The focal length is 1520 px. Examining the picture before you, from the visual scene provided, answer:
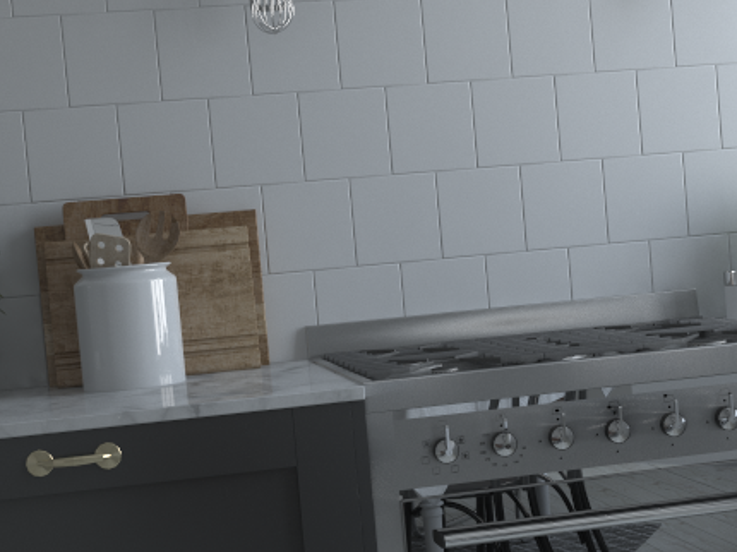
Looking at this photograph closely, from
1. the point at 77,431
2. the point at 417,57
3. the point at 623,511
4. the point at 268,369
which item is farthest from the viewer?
the point at 417,57

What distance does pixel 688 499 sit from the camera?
235 cm

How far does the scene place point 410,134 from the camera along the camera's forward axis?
114 inches

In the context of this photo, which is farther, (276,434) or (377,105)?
(377,105)

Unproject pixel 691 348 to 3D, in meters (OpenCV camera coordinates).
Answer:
(0.50, 0.11, 2.35)

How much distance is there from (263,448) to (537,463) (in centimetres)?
42

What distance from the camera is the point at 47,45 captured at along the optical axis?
2.77 m

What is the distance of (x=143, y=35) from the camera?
281 centimetres

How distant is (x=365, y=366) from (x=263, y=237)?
0.49 metres

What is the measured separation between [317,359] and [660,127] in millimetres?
820

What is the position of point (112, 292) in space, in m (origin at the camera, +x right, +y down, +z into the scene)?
(-0.42, 0.03, 2.53)

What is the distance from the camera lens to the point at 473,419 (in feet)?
7.53

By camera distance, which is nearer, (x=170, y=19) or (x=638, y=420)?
(x=638, y=420)

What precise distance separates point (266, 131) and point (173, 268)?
32 cm

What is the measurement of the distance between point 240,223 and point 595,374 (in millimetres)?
796

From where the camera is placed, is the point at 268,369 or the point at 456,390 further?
the point at 268,369

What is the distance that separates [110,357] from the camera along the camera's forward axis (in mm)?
2540

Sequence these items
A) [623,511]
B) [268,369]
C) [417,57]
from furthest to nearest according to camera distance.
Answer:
[417,57]
[268,369]
[623,511]

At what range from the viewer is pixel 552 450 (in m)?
2.32

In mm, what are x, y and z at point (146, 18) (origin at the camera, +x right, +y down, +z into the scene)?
(-405, -471, 2807)

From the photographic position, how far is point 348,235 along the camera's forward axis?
287 centimetres

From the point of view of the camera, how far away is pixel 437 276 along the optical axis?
2.90m

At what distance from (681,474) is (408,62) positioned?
3.23 feet
